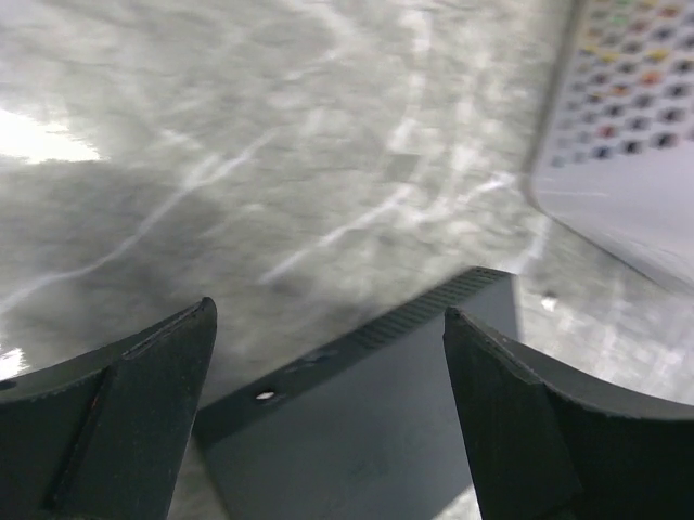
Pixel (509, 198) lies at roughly 23.8 cm from the camera.
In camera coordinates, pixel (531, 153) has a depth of 24.3 cm.
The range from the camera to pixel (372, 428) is 17.2 cm.
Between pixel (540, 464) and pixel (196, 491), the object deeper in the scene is pixel (196, 491).
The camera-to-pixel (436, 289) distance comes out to 21.3 cm.
